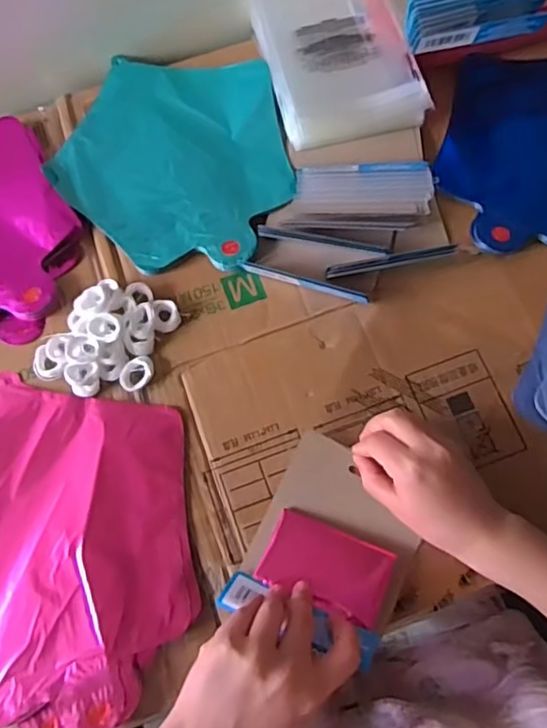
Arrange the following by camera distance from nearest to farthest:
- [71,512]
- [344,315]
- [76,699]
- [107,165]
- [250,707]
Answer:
[250,707], [76,699], [71,512], [344,315], [107,165]

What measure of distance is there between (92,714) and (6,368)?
0.923 ft

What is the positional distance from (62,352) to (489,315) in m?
0.363

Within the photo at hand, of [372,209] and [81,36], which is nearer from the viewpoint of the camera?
[372,209]

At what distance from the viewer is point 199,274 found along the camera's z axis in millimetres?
541

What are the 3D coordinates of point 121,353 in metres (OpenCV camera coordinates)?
(-0.127, -0.009, 0.507)

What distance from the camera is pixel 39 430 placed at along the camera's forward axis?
498 mm

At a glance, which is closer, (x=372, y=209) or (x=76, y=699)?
(x=76, y=699)

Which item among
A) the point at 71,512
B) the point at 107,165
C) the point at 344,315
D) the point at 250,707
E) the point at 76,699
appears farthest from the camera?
the point at 107,165

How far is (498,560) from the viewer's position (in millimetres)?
407

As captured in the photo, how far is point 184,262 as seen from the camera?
1.789 ft

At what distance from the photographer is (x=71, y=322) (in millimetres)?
520

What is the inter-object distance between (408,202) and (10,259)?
14.24 inches

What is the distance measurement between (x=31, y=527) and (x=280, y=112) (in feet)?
1.415

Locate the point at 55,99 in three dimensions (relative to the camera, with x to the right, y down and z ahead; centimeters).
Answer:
(-22.7, -27.5, 63.8)

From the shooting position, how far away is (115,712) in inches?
16.47

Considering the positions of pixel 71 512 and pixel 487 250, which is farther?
pixel 487 250

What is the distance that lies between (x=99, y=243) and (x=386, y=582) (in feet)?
1.272

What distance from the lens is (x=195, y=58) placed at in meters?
0.671

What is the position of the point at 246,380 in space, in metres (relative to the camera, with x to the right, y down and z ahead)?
(-0.023, 0.014, 0.504)

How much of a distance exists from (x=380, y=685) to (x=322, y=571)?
180 millimetres

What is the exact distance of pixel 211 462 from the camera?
0.486m

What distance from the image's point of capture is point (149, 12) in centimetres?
62.8
